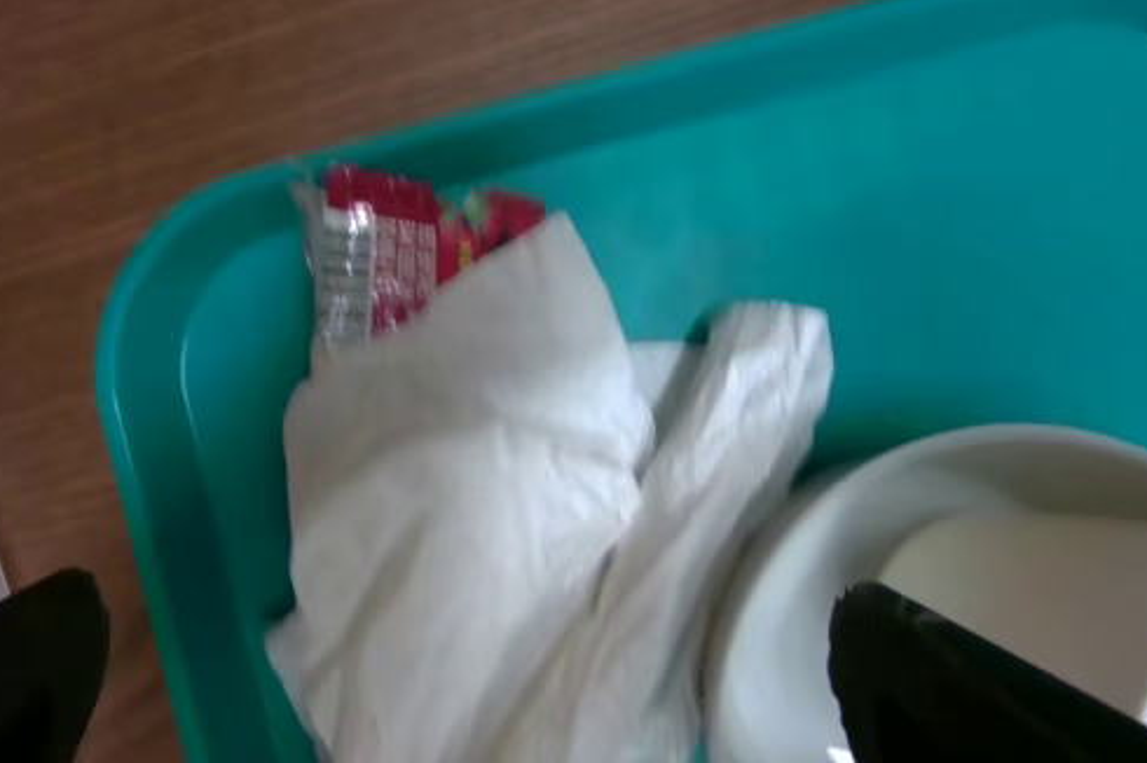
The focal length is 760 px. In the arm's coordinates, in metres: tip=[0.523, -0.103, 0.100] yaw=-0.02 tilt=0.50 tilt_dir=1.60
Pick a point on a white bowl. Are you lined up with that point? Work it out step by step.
White bowl: at (1010, 466)
Going straight down, the gripper lands at: (477, 521)
Offset right in the picture ≈ 0.109 m
Offset up in the picture ≈ 0.012 m
Picture right, in the arm's axes = (cos(yaw), sin(yaw)) = (cos(-0.02), sin(-0.02)) = (1.000, -0.020)
Picture up, in the arm's axes = (-sin(yaw), cos(yaw)) = (0.020, 1.000)
Move = offset right * picture right + offset up * picture up = 0.109 * (1.000, -0.020) + 0.012 * (0.020, 1.000) = (0.109, 0.010) m
Goal = tip + move = (0.523, -0.103) + (0.109, 0.010) = (0.632, -0.093) m
Length of the move = sqrt(0.109^2 + 0.010^2) = 0.109 m
Lined up (within 0.02 m)? 0.109 >= 0.02, so no
